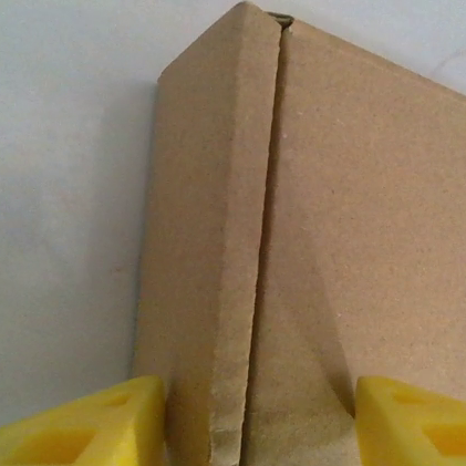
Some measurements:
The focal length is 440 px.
Compute the left/right, up/down and forward/back components of the move to the plain brown cardboard paper box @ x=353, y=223, in the hand frame.
1) 2.0 cm right; 3.4 cm up; 1.6 cm forward
2) 2.0 cm right; 3.4 cm down; 1.6 cm forward
Answer:
1)
